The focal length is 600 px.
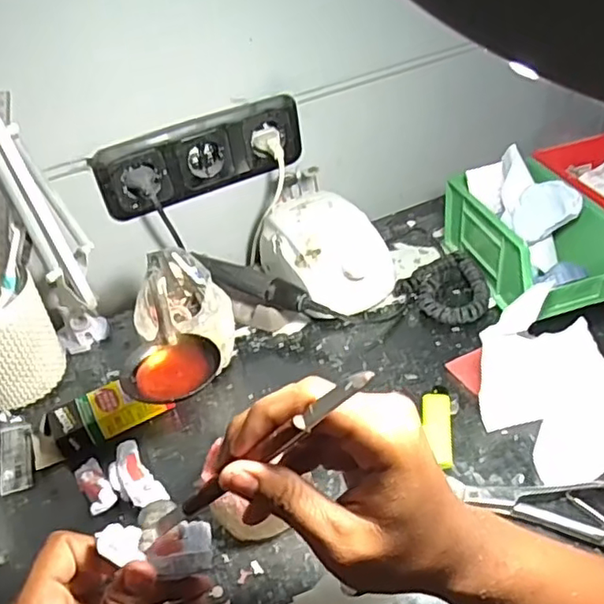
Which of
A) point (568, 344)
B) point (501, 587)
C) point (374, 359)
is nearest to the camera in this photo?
point (501, 587)

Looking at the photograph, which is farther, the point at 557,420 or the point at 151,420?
the point at 151,420

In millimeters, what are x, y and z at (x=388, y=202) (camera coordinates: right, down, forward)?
(113, -130, 785)

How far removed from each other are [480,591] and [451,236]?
0.43 meters

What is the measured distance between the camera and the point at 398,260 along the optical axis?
2.194ft

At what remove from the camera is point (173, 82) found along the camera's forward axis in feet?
1.93

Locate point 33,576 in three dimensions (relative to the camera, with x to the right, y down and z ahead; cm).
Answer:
(-14.0, 14.3, 31.4)

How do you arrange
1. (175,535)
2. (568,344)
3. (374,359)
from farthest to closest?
(374,359) > (568,344) > (175,535)

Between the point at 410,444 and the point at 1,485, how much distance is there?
37.5 cm

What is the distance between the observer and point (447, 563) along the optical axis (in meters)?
0.28

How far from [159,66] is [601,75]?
458mm

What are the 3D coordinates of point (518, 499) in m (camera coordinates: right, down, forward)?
(0.152, 0.138, 0.422)

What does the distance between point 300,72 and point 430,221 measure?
0.23m

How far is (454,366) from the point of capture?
0.53m

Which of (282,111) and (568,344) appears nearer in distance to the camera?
(568,344)

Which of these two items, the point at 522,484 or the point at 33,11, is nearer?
the point at 522,484

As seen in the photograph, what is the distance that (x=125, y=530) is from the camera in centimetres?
33.8

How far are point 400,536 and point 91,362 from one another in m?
0.41

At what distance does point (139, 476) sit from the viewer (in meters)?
0.46

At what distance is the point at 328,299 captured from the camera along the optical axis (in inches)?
23.16

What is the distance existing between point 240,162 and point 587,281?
36.5cm

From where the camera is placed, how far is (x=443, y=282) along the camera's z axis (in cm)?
61.7

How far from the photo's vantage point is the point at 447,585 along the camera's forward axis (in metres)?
0.29
